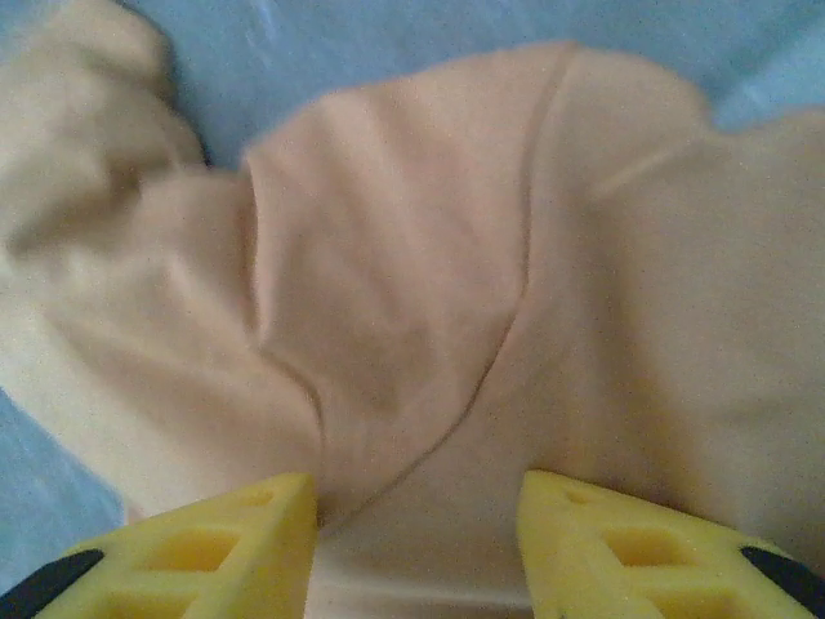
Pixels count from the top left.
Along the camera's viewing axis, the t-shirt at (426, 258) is 0.091m out.
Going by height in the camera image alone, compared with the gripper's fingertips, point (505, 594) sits lower.
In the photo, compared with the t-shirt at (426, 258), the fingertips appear lower.
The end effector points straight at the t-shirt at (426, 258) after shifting 0.001m right and 0.040m up.
